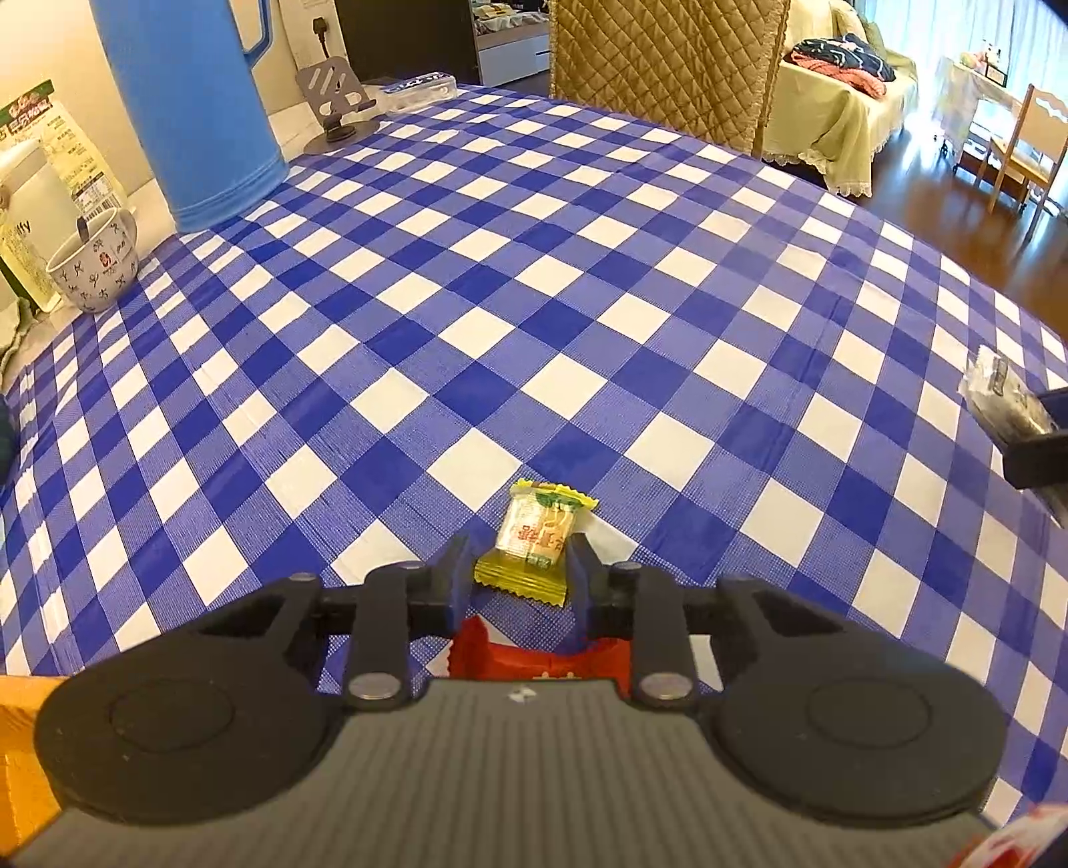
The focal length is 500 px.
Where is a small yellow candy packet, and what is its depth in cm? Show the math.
Pixel: (524, 561)
Edge pixels: (516, 593), (554, 484)
Apparent size = sqrt((554 - 516)^2 + (593 - 484)^2) = 115 px
Actual size: about 3.8 cm
Depth = focal length * actual size / apparent size = 500 * 3.8 / 115 = 16.5 cm
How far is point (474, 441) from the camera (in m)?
0.20
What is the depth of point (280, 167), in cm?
39.6
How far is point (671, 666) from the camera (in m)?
0.06
